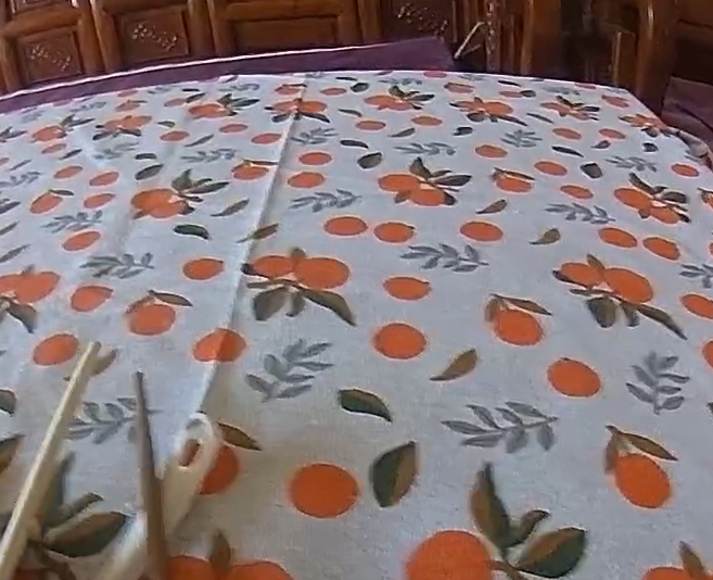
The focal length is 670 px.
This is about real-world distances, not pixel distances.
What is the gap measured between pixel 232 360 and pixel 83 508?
82 millimetres

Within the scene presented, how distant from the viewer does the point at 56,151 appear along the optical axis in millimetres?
471

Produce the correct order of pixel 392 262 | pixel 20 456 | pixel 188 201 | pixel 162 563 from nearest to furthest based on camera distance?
pixel 162 563, pixel 20 456, pixel 392 262, pixel 188 201

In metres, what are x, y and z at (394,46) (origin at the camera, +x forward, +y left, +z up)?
(1.113, -0.081, 0.426)

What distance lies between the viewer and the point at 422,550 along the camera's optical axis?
6.89 inches

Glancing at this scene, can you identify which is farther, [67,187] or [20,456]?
[67,187]

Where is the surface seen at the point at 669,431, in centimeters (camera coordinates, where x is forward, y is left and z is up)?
(21.5, -11.2, -4.2)

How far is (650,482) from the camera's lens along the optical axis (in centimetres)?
19.6

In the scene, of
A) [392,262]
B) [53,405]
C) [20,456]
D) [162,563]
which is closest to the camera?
[162,563]

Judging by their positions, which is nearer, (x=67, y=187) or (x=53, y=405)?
(x=53, y=405)

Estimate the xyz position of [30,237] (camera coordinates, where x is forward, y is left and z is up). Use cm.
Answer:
(34.9, 18.0, 3.7)

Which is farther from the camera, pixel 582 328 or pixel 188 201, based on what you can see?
pixel 188 201

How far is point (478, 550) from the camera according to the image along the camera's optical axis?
175 mm

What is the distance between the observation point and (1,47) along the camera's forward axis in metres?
1.185

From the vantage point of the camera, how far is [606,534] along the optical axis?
7.06 inches

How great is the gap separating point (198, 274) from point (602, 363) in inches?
7.00

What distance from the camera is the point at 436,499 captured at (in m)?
0.190

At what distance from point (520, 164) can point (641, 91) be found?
369 mm

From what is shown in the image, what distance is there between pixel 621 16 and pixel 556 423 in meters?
0.709

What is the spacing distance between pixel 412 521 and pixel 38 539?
0.114 meters

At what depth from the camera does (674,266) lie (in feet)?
1.022

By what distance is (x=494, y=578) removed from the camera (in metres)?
0.167

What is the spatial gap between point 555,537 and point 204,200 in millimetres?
264
